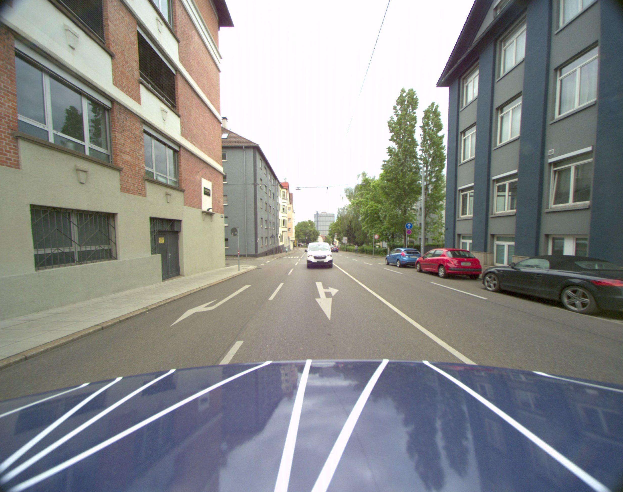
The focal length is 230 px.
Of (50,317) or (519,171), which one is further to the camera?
(519,171)

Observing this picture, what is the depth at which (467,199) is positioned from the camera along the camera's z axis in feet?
54.8

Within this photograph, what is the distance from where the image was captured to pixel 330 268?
52.6 feet

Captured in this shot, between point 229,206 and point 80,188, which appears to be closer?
point 80,188

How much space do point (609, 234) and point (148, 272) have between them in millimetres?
16869

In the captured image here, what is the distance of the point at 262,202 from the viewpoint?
31371 millimetres

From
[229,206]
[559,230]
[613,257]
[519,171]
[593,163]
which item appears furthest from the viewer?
[229,206]

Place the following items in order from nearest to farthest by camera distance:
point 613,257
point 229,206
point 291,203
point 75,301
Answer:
point 75,301 < point 613,257 < point 229,206 < point 291,203

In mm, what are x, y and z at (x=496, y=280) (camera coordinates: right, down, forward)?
(6268, 1177, 7760)

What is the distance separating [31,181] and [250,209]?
22909 millimetres

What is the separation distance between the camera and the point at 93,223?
7.05m

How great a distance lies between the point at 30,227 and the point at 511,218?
18.3 metres

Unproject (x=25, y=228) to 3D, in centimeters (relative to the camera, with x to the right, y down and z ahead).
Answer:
(-654, -40, 514)

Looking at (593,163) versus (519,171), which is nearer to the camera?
(593,163)

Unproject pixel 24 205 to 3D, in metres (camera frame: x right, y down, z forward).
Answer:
(-6.55, -0.92, 5.13)

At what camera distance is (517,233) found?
37.4 feet

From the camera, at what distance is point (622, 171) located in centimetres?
755

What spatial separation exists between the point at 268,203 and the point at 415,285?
2884 centimetres

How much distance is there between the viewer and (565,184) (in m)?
9.63

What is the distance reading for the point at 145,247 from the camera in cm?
889

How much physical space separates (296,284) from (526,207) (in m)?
11.5

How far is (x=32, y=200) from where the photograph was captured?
5.28 metres

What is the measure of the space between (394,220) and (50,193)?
2762 cm
